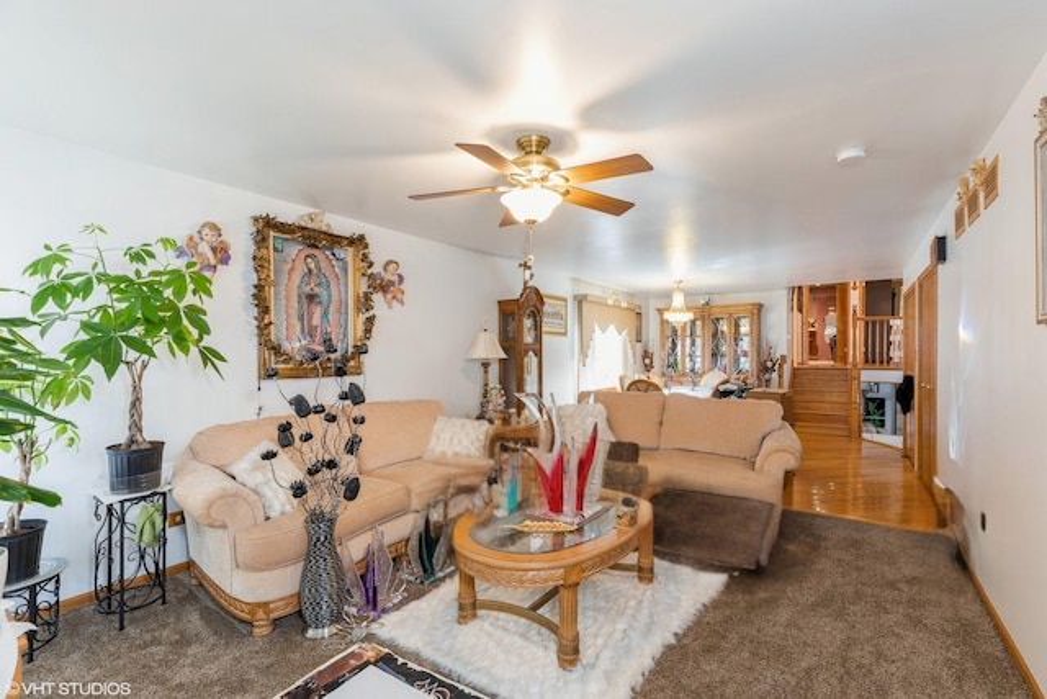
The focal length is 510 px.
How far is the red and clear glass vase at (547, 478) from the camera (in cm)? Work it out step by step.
Endpoints: (548, 453), (561, 513)
Physical size ≈ 29.7 cm
Apparent size = √((561 − 548)² + (513 − 453)²) = 61 px
Distance from the camera = focal length × physical size ÷ apparent size = 510 × 29.7 ÷ 61 = 248.3 cm
